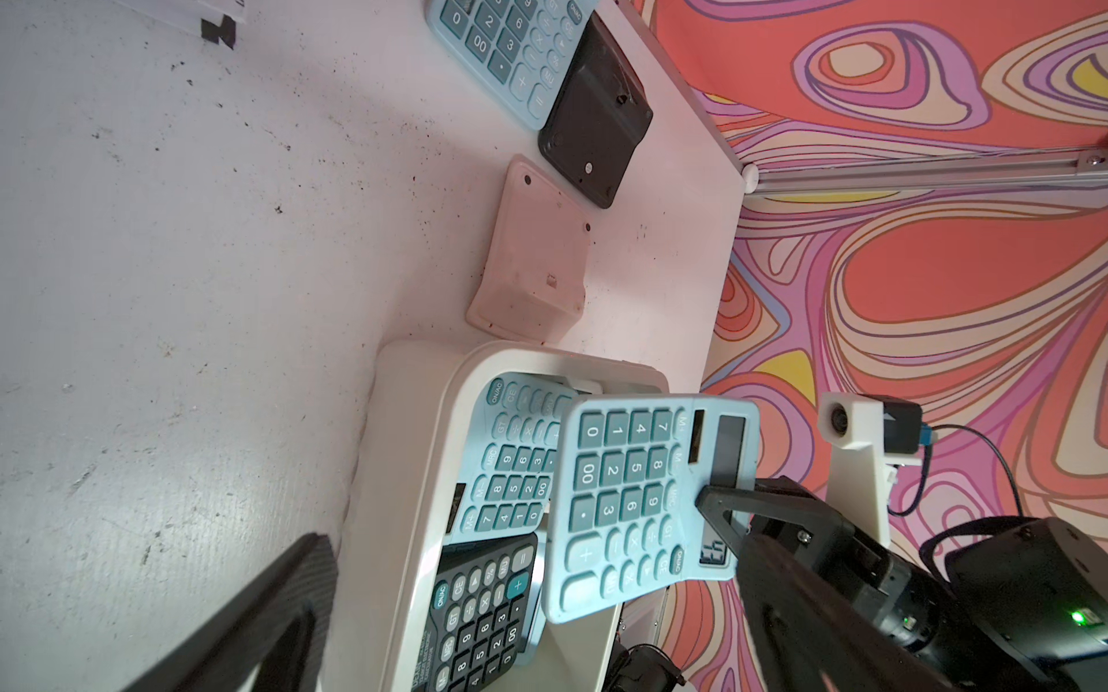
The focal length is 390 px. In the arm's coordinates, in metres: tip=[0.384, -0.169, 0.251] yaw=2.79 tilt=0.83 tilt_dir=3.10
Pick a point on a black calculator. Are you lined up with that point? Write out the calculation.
Black calculator: pixel (475, 638)
Where the gripper would land if it went straight down: (296, 360)
Offset right in the picture: about 0.066 m
Offset up in the picture: about -0.201 m
Picture right, in the arm's axes = (cos(yaw), sin(yaw)) = (cos(2.79), sin(2.79)) = (-0.939, 0.344)
Picture up, in the arm's axes = (-sin(yaw), cos(yaw)) = (-0.344, -0.939)
Move = offset right * picture right + offset up * picture up = 0.066 * (-0.939, 0.344) + (-0.201) * (-0.344, -0.939) = (0.007, 0.211) m
New position = tip + move = (0.384, -0.169) + (0.007, 0.211) = (0.391, 0.042) m
Length of the move = sqrt(0.007^2 + 0.211^2) = 0.211 m
Lined up (within 0.02 m)? 0.211 >= 0.02, so no
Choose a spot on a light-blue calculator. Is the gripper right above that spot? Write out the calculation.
Light-blue calculator: pixel (644, 450)
Where the gripper would land if it went straight down: (296, 360)
Offset right in the picture: about 0.127 m
Offset up in the picture: about -0.042 m
Picture right, in the arm's axes = (cos(yaw), sin(yaw)) = (cos(2.79), sin(2.79)) = (-0.939, 0.344)
Picture up, in the arm's axes = (-sin(yaw), cos(yaw)) = (-0.344, -0.939)
Move = offset right * picture right + offset up * picture up = 0.127 * (-0.939, 0.344) + (-0.042) * (-0.344, -0.939) = (-0.105, 0.083) m
New position = tip + move = (0.384, -0.169) + (-0.105, 0.083) = (0.279, -0.086) m
Length of the move = sqrt((-0.105)^2 + 0.083^2) = 0.134 m
Lined up (within 0.02 m)? 0.134 >= 0.02, so no
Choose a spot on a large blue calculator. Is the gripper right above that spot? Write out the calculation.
Large blue calculator: pixel (513, 39)
Where the gripper would land if it went straight down: (296, 360)
Offset right in the picture: about 0.172 m
Offset up in the picture: about 0.214 m
Picture right, in the arm's axes = (cos(yaw), sin(yaw)) = (cos(2.79), sin(2.79)) = (-0.939, 0.344)
Picture up, in the arm's axes = (-sin(yaw), cos(yaw)) = (-0.344, -0.939)
Move = offset right * picture right + offset up * picture up = 0.172 * (-0.939, 0.344) + 0.214 * (-0.344, -0.939) = (-0.235, -0.142) m
New position = tip + move = (0.384, -0.169) + (-0.235, -0.142) = (0.149, -0.311) m
Length of the move = sqrt((-0.235)^2 + (-0.142)^2) = 0.275 m
Lined up (within 0.02 m)? 0.275 >= 0.02, so no
